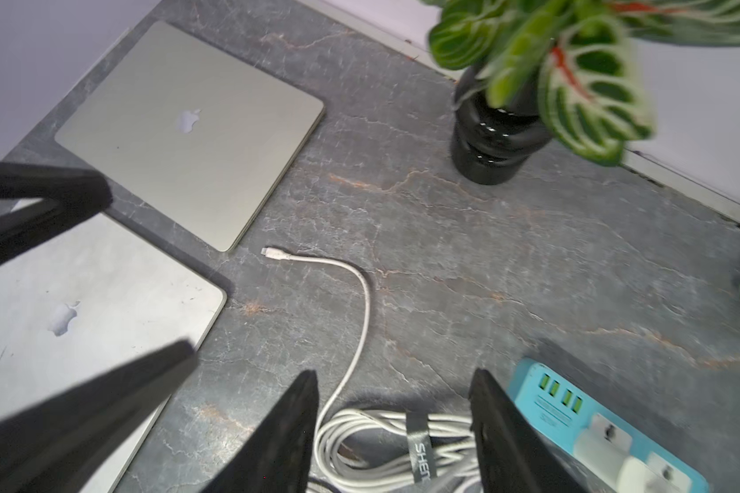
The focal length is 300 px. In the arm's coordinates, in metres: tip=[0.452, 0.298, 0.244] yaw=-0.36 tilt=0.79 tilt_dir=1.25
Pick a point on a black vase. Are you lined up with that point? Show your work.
Black vase: pixel (497, 136)
Where the gripper would land if lowered vertically: (399, 350)
Error right in the picture ≈ 0.090 m
Error up in the picture ≈ 0.174 m
Picture right, in the arm's axes = (cos(yaw), sin(yaw)) = (cos(-0.36), sin(-0.36)) = (0.936, -0.352)
Picture up, in the arm's axes = (-sin(yaw), cos(yaw)) = (0.352, 0.936)
Move = error right * picture right + error up * picture up = 0.090 * (0.936, -0.352) + 0.174 * (0.352, 0.936) = (0.145, 0.131) m
New position = tip + move = (0.452, 0.298) + (0.145, 0.131) = (0.597, 0.429) m
Length of the move = sqrt(0.145^2 + 0.131^2) = 0.195 m
Lined up (within 0.02 m)? 0.195 >= 0.02, so no
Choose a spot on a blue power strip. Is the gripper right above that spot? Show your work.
Blue power strip: pixel (555, 407)
Where the gripper would land if lowered vertically: (399, 350)
Error right in the picture ≈ 0.141 m
Error up in the picture ≈ -0.041 m
Picture right, in the arm's axes = (cos(yaw), sin(yaw)) = (cos(-0.36), sin(-0.36)) = (0.936, -0.352)
Picture up, in the arm's axes = (-sin(yaw), cos(yaw)) = (0.352, 0.936)
Move = error right * picture right + error up * picture up = 0.141 * (0.936, -0.352) + (-0.041) * (0.352, 0.936) = (0.118, -0.088) m
New position = tip + move = (0.452, 0.298) + (0.118, -0.088) = (0.570, 0.210) m
Length of the move = sqrt(0.118^2 + (-0.088)^2) = 0.147 m
Lined up (within 0.02 m)? 0.147 >= 0.02, so no
